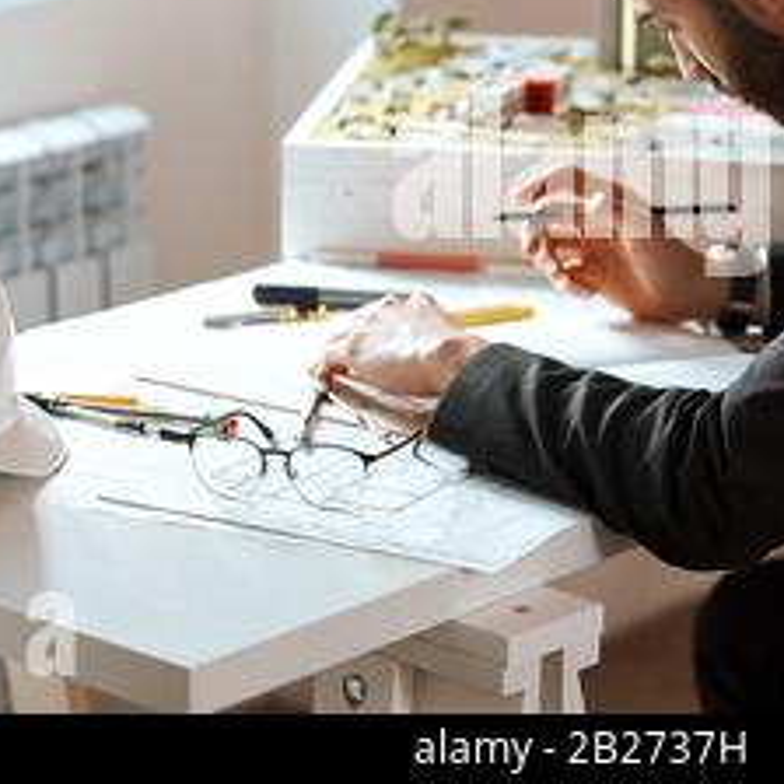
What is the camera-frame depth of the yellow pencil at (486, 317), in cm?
263.9
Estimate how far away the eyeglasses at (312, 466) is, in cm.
234.8
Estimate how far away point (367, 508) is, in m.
2.284
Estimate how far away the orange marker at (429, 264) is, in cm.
275.0
